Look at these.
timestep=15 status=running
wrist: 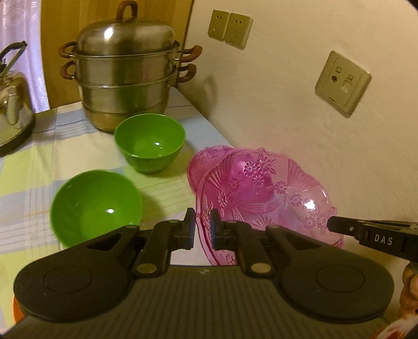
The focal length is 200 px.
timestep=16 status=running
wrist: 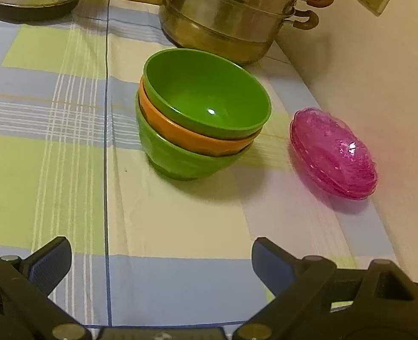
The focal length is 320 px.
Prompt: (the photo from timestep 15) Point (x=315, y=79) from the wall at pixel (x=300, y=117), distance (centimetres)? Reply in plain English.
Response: distance from point (x=315, y=79) to the wall at pixel (x=300, y=117) is roughly 8.5 centimeters

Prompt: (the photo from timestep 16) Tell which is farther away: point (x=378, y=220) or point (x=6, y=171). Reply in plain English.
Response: Of point (x=378, y=220) and point (x=6, y=171), the one with the larger depth is point (x=378, y=220).

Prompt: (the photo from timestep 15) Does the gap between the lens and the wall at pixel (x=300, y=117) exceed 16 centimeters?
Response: Yep.

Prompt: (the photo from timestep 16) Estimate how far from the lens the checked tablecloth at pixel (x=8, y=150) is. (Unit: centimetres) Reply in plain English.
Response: The distance from the camera to the checked tablecloth at pixel (x=8, y=150) is 32.4 centimeters.

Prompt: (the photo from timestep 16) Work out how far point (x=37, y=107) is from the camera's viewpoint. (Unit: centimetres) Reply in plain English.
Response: Point (x=37, y=107) lies at roughly 38.4 centimeters from the camera.

